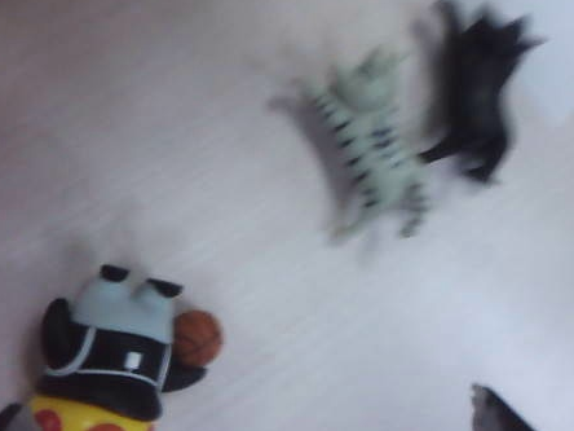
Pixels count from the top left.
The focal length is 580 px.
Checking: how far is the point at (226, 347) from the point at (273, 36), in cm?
approx 9.3cm

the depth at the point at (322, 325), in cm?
18.4cm from the camera.

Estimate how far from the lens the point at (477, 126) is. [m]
0.183m from the camera.

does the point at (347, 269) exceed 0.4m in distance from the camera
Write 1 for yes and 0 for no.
0

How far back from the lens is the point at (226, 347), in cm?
It's about 17.6cm away.

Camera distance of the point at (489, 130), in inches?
7.2in or so.

